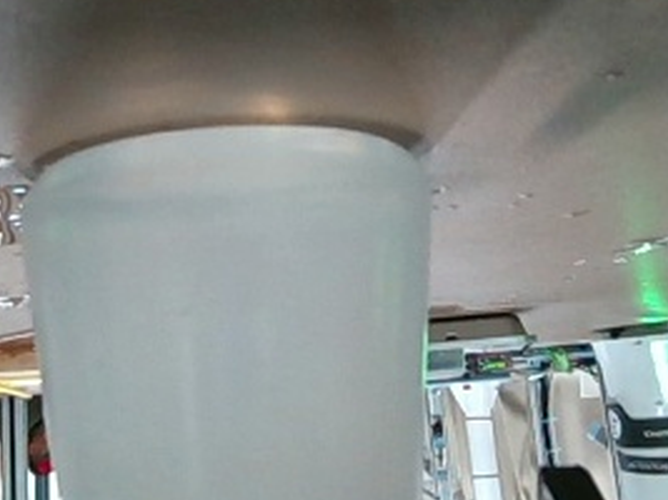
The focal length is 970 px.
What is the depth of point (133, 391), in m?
0.140
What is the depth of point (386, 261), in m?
0.148
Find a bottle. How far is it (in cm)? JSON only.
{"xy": [233, 401], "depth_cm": 13.6}
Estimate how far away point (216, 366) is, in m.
0.137
